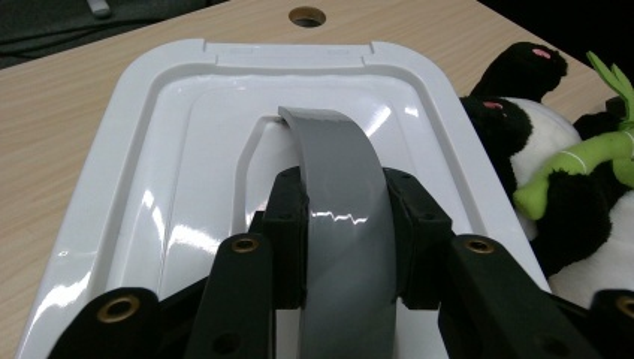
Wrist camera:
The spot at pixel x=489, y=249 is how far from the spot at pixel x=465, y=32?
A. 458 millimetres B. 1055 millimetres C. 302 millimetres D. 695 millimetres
A
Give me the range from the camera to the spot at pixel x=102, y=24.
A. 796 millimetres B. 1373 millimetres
B
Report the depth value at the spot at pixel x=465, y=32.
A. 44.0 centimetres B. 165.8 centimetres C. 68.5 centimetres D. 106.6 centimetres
A
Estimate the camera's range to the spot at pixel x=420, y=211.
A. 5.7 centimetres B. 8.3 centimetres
B
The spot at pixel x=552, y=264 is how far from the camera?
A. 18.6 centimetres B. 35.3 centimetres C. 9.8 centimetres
A
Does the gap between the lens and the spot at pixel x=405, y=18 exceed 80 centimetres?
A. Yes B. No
B
